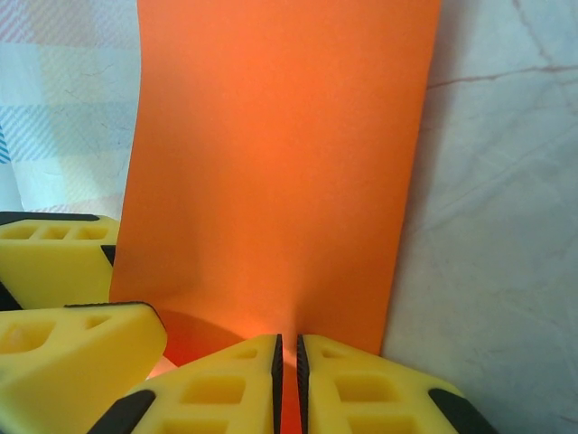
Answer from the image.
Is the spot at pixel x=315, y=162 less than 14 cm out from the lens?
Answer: Yep.
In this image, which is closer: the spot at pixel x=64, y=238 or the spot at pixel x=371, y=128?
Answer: The spot at pixel x=371, y=128.
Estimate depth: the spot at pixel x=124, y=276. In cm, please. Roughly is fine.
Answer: 12 cm.
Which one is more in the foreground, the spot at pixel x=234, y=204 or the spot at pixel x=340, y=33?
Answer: The spot at pixel x=340, y=33.
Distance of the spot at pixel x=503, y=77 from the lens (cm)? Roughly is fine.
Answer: 5 cm.
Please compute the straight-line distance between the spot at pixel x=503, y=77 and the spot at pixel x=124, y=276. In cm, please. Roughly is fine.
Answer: 12 cm.
